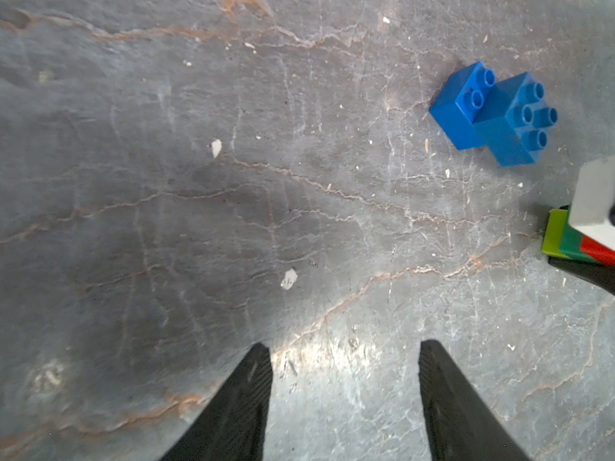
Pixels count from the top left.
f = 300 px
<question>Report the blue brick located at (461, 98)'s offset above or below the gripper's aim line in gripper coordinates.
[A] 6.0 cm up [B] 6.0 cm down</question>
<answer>[A] 6.0 cm up</answer>
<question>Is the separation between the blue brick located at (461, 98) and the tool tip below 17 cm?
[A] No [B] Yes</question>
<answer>[B] Yes</answer>
